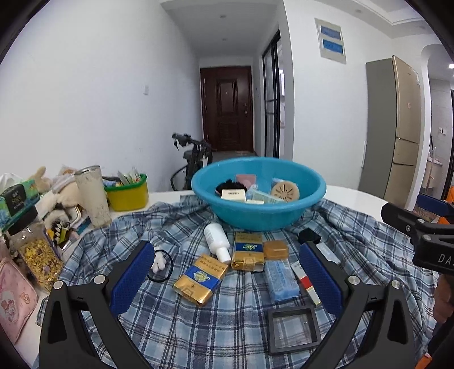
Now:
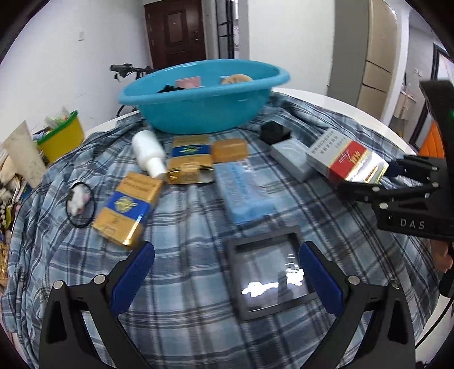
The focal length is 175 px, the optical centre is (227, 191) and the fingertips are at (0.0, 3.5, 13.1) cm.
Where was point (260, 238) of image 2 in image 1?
[287, 310]
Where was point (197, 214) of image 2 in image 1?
[251, 292]
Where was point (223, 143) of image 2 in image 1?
[273, 246]
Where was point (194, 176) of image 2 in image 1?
[251, 266]
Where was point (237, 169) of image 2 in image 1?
[280, 266]
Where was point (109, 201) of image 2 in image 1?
[189, 271]
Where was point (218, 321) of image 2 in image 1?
[254, 353]
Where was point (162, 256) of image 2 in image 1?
[223, 314]
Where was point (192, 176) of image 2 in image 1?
[250, 266]
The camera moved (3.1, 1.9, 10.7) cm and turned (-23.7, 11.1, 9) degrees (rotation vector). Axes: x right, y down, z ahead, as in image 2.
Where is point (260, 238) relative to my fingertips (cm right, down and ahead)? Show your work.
In image 1: (287, 310)
Lens distortion: too large to triangulate
Depth ≈ 15.2 cm
Right of the camera ≈ 3.0 cm
Down from the camera ≈ 4.3 cm
From the fingertips = (right, down, depth) − fingertips = (3.0, 4.3, 15.2) − (0.0, 3.5, 13.1) = (3.0, 0.8, 2.1) cm
Would closing now pinch that exact spot? no
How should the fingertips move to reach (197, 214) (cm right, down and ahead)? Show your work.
In image 1: (251, 292)
Lens distortion: too large to triangulate
Depth ≈ 16.9 cm
Right of the camera = (x − centre x) × depth ÷ focal length = (197 − 227) × 16.9 ÷ 175 = -2.9 cm
Down from the camera = (y − centre y) × depth ÷ focal length = (214 − 191) × 16.9 ÷ 175 = 2.2 cm
From the fingertips = (right, down, depth) − fingertips = (-2.9, 2.2, 16.9) − (0.0, 3.5, 13.1) = (-2.9, -1.3, 3.8) cm
Would closing now pinch that exact spot? no
